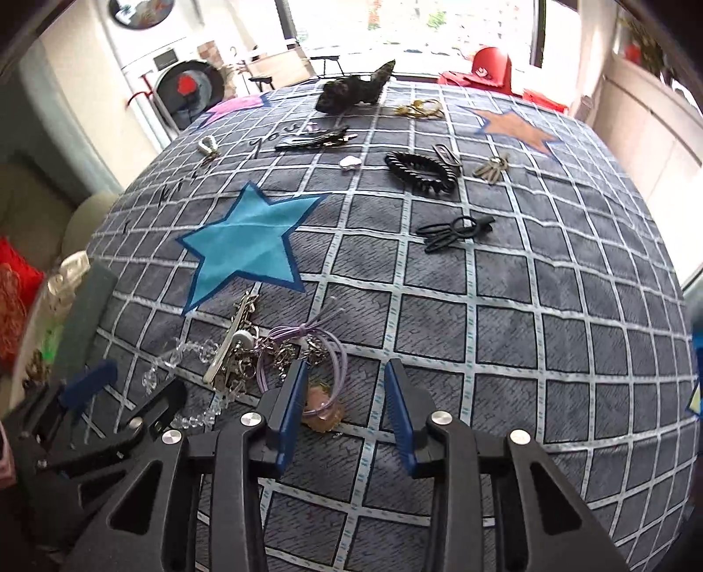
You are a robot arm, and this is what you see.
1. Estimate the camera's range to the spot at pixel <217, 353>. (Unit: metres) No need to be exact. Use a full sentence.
Looking through the camera, the spot at pixel <217, 353> is about 0.13 m away.
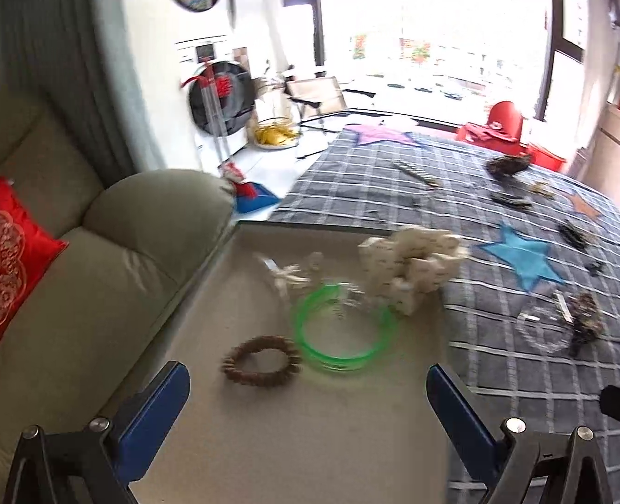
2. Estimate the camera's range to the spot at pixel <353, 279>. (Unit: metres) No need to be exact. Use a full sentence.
Looking through the camera, the spot at pixel <353, 279> is about 0.26 m away.
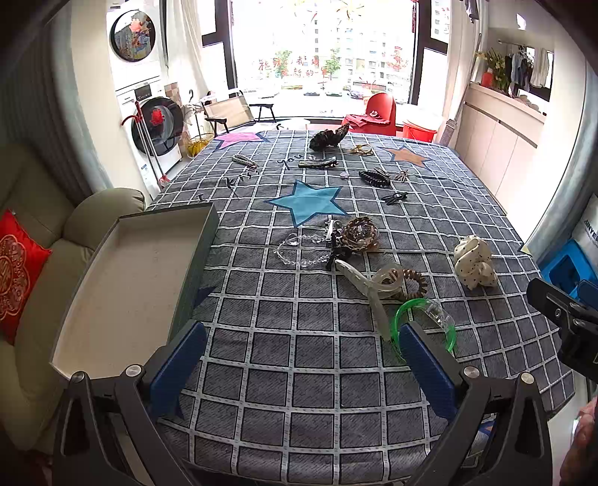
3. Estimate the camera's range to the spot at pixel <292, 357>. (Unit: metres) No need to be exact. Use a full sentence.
Looking through the camera, the spot at pixel <292, 357> is about 0.21 m away.
